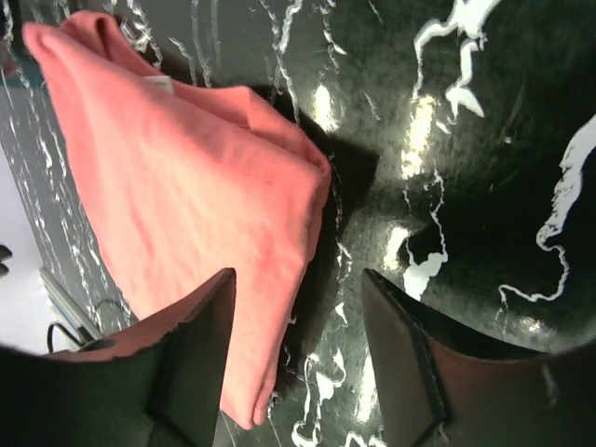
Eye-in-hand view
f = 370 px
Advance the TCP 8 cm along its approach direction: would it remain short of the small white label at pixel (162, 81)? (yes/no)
Yes.
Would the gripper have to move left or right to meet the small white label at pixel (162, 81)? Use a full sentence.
From the hand's current position, the small white label at pixel (162, 81) is to the left.
